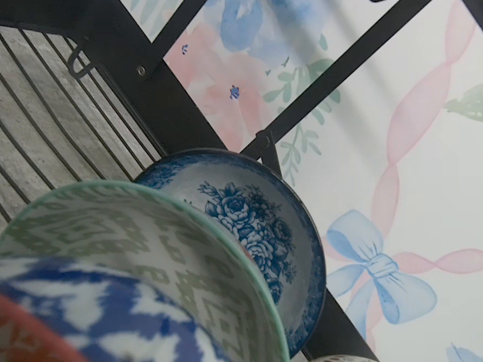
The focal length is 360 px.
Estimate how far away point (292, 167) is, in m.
0.399
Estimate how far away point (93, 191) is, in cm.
11.9
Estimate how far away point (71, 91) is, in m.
0.280
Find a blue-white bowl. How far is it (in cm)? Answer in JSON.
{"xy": [215, 179], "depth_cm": 21.1}
